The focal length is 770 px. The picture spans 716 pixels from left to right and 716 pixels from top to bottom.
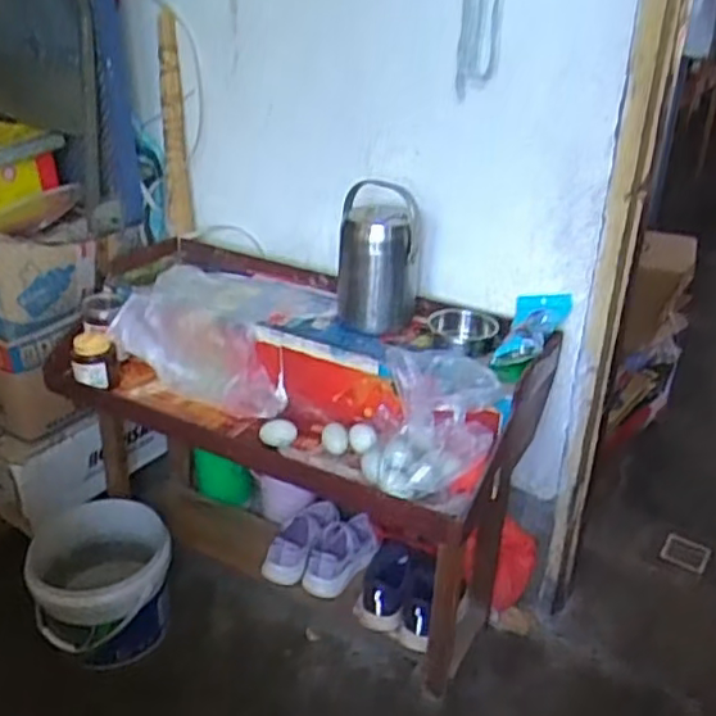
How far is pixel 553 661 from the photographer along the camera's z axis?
59.80 inches

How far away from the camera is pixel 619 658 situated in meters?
1.514

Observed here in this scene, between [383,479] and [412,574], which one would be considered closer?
[383,479]

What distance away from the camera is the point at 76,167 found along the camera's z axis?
1594mm

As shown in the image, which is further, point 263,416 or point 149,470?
point 149,470

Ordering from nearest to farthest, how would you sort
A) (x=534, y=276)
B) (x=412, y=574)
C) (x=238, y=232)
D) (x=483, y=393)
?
(x=483, y=393)
(x=534, y=276)
(x=412, y=574)
(x=238, y=232)

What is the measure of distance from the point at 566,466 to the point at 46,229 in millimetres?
1166

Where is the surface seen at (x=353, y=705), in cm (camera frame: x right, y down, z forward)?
(-0.8, 64.8, 143.6)

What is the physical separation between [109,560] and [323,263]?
2.598 ft

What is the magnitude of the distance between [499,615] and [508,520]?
217mm

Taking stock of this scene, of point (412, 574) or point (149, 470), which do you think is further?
point (149, 470)

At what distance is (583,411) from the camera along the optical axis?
54.30 inches

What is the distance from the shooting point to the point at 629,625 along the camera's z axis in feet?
5.101

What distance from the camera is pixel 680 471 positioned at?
200.5cm

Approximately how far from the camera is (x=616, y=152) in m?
1.151

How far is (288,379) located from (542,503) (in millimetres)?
540

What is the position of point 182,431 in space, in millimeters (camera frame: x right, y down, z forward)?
(-297, 125, 1302)

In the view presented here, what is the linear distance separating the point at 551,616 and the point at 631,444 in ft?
2.070

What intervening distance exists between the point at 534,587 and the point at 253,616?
0.573 metres

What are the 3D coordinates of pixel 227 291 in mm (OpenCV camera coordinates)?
(-251, -127, 1481)

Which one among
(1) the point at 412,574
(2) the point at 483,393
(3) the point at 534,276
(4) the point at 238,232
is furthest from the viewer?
(4) the point at 238,232

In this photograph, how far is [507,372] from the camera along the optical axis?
3.992ft

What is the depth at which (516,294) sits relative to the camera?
4.441 feet
